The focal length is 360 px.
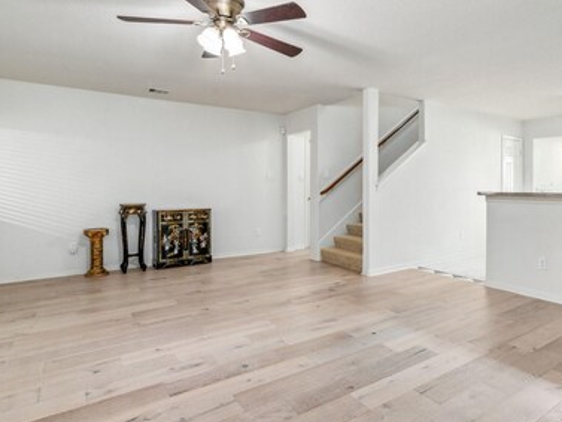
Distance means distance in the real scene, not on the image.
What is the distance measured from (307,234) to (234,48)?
4709 mm

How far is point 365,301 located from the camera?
3.58m

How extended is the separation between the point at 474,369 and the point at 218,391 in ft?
5.14

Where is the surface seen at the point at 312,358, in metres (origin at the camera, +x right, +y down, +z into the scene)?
(0.24, 0.99, 2.51)

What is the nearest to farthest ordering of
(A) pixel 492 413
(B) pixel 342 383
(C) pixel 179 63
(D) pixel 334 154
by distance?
(A) pixel 492 413
(B) pixel 342 383
(C) pixel 179 63
(D) pixel 334 154

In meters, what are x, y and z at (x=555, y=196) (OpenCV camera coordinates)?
(2.72, -0.14, 3.14)

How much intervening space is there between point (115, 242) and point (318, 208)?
2854mm

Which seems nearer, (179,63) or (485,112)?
(179,63)

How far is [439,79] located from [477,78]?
43cm

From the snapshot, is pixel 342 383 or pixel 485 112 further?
pixel 485 112

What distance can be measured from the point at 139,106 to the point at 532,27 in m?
4.92

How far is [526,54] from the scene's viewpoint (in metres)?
2.90

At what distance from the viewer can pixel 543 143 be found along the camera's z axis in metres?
6.12

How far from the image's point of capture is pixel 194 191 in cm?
585

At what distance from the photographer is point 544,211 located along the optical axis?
10.8 feet

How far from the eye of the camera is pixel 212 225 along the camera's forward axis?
598 cm

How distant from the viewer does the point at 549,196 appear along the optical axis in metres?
3.19

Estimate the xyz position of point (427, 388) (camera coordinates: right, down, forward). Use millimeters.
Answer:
(860, 1022, 2040)

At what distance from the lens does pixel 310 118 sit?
5689 millimetres

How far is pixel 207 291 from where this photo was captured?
4226 mm

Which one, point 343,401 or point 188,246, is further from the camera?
point 188,246

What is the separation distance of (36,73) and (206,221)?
2.61 meters

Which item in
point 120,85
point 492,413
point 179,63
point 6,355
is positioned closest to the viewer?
point 492,413
